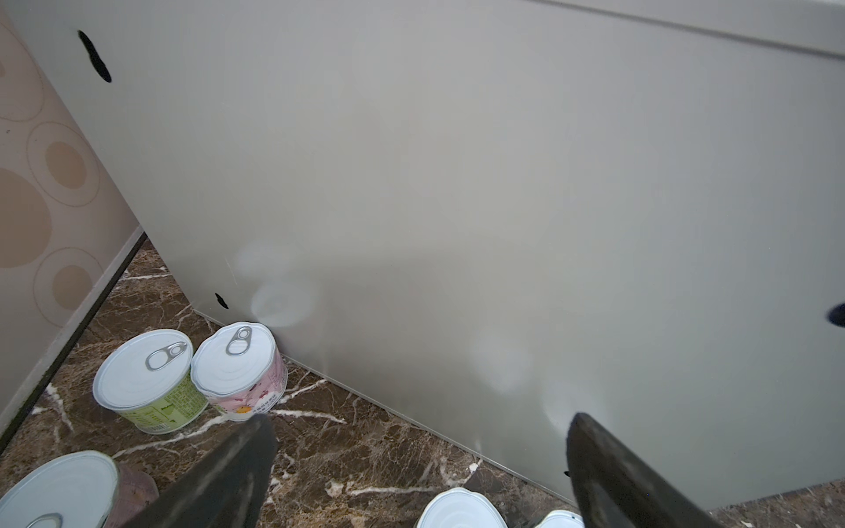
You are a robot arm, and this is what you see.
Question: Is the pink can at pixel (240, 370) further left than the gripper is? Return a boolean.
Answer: True

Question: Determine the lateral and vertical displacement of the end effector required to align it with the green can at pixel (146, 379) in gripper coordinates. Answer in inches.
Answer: You'd move 9.7 in left and 4.8 in down.

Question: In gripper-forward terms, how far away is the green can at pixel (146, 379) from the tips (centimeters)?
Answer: About 13.9 cm along the axis.

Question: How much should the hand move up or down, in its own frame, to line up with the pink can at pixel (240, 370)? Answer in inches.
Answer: Move 5.0 in down.

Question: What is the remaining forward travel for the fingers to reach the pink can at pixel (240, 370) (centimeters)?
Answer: Approx. 15.4 cm.

